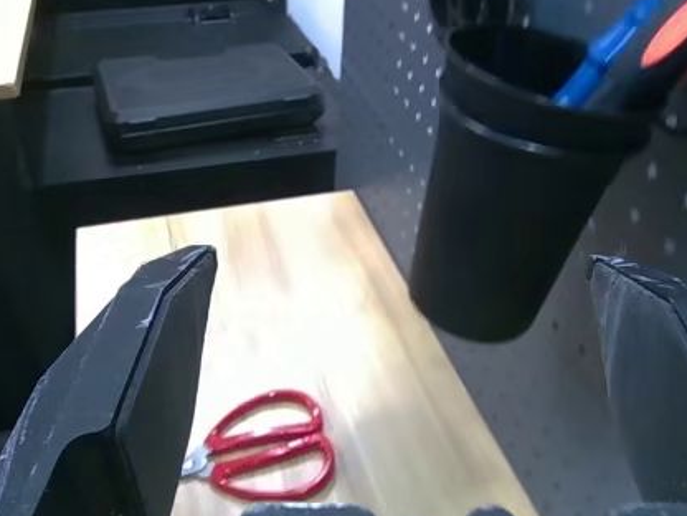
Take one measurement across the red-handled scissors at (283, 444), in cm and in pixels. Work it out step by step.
Actual span ≈ 9.1 cm
Edges: (202, 444), (331, 444)
Span in pixels = 331 − 202 = 129 px
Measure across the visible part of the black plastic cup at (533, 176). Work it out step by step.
Actual span ≈ 13.2 cm
Edges: (507, 340), (557, 35)
Span in pixels = √((557 − 507)² + (340 − 35)²) = 309 px
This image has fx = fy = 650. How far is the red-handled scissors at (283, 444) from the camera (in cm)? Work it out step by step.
Distance = focal length × actual span / span in pixels = 650 × 9.1 / 129 = 45.9 cm
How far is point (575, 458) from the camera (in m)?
0.39
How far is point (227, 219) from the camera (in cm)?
68.6
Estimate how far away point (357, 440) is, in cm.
48.0
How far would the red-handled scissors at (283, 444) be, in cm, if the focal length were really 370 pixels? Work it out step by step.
Distance = focal length × actual span / span in pixels = 370 × 9.1 / 129 = 26.1 cm
